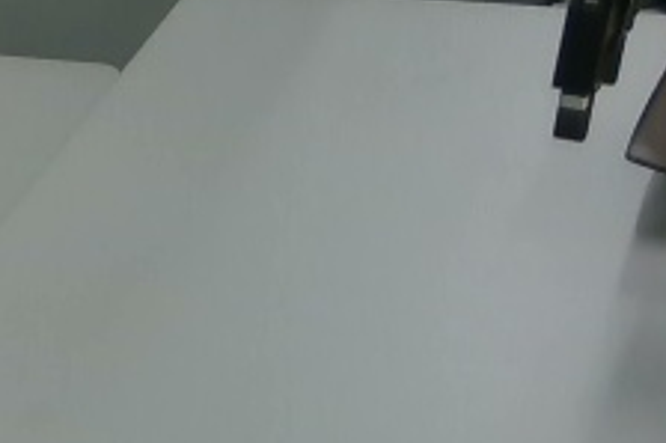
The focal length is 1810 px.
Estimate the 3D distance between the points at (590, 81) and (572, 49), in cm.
2.4
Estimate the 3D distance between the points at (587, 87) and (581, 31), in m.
0.037
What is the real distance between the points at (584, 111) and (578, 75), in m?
0.033
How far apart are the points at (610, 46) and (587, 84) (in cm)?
3.7
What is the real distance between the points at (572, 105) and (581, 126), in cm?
1.5
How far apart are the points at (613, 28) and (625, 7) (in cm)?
1.5
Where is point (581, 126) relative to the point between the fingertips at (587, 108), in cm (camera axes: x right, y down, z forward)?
-1.8, 2.2, -5.1
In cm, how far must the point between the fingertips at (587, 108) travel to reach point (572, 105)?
6.1
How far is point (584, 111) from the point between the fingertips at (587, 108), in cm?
6.2
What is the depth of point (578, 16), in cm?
115.3
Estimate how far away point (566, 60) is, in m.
1.170
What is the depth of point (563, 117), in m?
1.210
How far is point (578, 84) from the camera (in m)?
1.174
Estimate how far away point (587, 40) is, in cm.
116.0
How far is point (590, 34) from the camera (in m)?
1.156
